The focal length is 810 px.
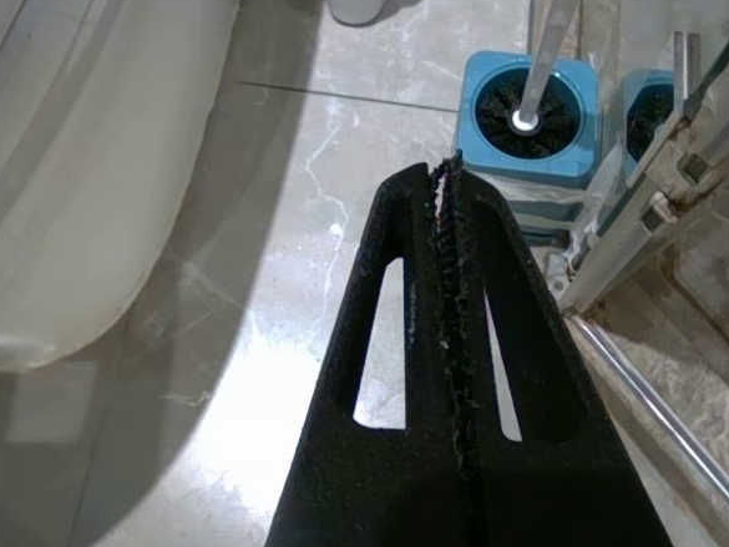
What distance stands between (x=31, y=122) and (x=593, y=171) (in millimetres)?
371

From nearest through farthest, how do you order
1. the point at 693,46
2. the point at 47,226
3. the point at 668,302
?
1. the point at 693,46
2. the point at 47,226
3. the point at 668,302

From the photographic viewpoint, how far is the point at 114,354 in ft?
2.33

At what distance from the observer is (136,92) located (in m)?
0.58

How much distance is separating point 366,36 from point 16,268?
1.449 ft

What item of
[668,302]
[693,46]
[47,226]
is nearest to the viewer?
[693,46]

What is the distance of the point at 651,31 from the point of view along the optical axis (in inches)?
18.98

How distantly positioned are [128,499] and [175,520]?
0.04 m

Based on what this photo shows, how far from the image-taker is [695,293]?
26.69 inches

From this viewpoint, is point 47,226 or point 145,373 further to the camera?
point 145,373

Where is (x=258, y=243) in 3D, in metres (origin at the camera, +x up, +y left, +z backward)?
(0.028, 0.098, -0.739)

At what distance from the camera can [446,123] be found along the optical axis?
77.6cm

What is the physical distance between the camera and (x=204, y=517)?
2.193 ft

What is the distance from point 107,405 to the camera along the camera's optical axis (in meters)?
0.70

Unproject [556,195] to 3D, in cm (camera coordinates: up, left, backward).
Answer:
(5.8, -14.2, -59.5)

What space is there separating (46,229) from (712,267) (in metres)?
0.53

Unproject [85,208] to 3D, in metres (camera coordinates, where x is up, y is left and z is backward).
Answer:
(0.047, 0.201, -0.573)

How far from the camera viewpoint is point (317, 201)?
29.62 inches

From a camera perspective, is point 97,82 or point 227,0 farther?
point 227,0

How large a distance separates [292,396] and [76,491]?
0.20 meters

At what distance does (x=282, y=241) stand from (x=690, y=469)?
1.281ft

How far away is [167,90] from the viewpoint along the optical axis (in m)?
0.65
